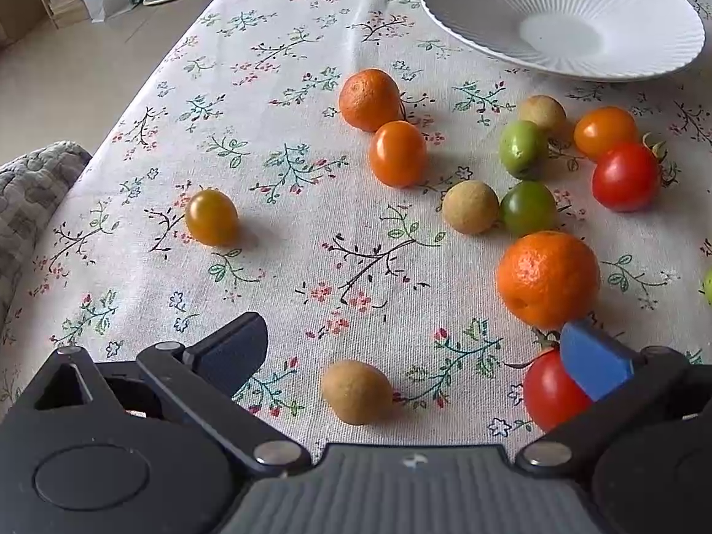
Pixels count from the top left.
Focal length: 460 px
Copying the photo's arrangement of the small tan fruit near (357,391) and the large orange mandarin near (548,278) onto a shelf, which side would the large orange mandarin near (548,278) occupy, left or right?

right

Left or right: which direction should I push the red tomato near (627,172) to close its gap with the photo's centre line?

left

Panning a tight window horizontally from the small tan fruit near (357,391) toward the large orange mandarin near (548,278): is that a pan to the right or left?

right

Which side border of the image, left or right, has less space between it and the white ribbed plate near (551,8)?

right

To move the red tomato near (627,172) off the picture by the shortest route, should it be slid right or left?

right

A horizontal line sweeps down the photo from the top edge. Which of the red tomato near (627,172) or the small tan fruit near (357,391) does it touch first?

the red tomato

